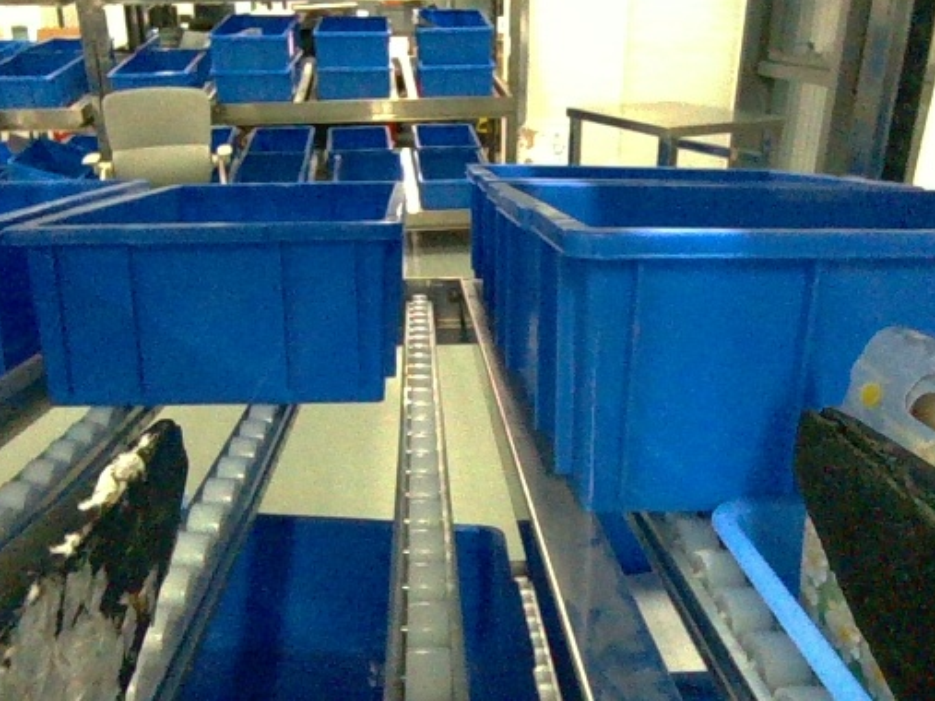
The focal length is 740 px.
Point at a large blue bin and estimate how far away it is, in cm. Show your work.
Pixel: (251, 294)
Edge pixels: (37, 298), (400, 291)
Apparent span = √((400 − 37)² + (298 − 291)²) = 363 px
Physical span ≈ 32.4 cm
Depth = focal length × physical span / apparent span = 740 × 32.4 / 363 = 66.0 cm
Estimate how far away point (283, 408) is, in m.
0.70
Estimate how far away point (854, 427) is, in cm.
9.4
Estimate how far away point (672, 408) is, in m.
0.42
